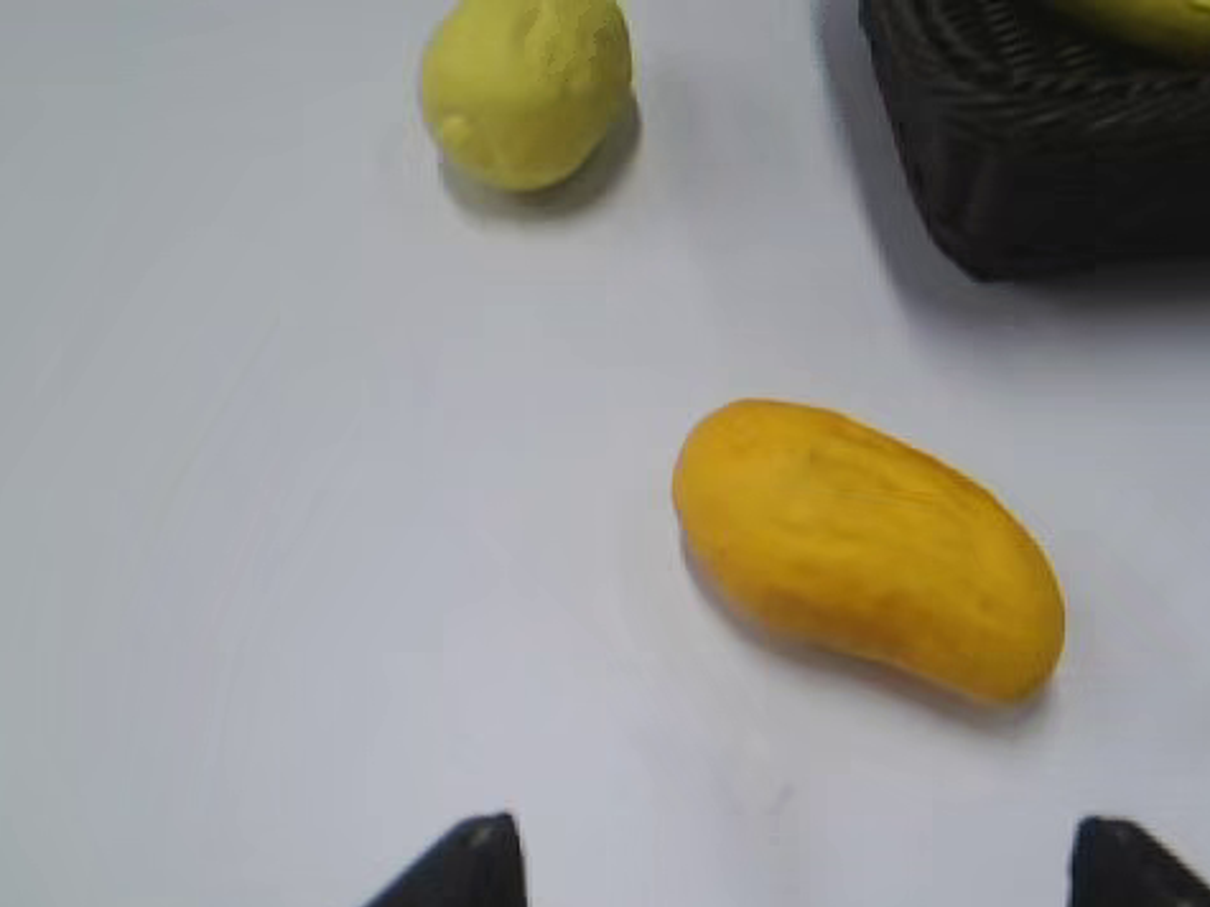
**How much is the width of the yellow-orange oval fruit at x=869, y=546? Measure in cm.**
6.1 centimetres

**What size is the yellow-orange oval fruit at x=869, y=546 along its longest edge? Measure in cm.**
11.3 centimetres

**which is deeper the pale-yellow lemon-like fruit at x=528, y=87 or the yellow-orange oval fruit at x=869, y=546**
the pale-yellow lemon-like fruit

